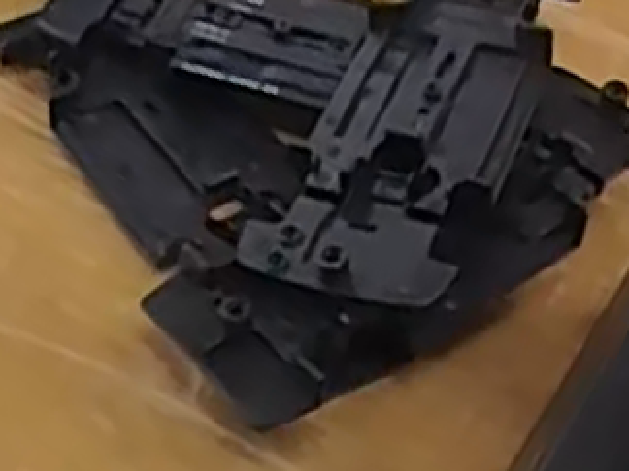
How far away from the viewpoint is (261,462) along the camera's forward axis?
0.303 metres

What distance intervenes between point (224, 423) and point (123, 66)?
0.102m

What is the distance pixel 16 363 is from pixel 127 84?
81 mm

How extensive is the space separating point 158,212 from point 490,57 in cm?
9.0

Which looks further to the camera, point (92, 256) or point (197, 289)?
point (92, 256)

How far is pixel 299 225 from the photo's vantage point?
30.5 cm

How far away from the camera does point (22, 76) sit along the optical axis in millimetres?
366

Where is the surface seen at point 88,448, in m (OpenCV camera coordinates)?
(-0.049, 0.046, 0.304)

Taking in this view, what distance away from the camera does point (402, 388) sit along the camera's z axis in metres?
0.313

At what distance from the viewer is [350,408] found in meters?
0.310

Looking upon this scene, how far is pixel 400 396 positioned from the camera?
12.26 inches

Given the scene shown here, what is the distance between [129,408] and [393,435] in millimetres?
59

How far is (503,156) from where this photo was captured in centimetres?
32.6

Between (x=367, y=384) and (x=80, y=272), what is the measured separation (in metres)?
0.075

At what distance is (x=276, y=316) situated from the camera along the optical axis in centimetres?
29.4

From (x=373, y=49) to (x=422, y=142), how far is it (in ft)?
0.121

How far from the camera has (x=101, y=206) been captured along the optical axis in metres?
0.345

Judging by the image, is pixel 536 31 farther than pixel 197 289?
Yes

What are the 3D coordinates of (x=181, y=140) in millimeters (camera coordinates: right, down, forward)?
(-33, -24, 352)

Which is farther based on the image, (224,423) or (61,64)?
(61,64)

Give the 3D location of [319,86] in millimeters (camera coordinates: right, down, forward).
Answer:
(1, -37, 348)
